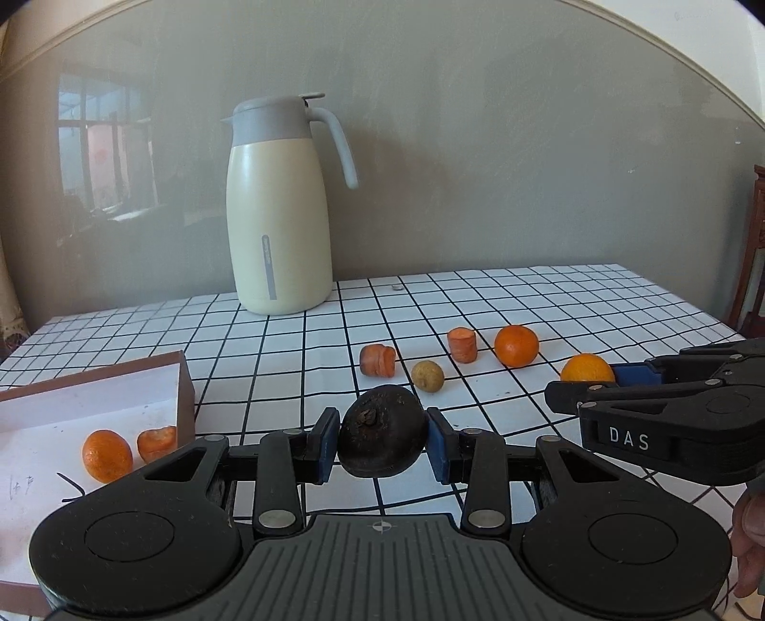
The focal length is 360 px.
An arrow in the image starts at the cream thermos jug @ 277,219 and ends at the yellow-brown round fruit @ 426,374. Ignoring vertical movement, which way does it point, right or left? right
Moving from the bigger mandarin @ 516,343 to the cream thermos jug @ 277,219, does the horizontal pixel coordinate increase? no
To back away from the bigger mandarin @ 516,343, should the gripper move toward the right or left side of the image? left
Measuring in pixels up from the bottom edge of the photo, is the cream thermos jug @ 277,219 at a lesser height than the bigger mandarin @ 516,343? no
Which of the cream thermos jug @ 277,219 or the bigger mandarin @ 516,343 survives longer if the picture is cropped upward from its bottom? the cream thermos jug
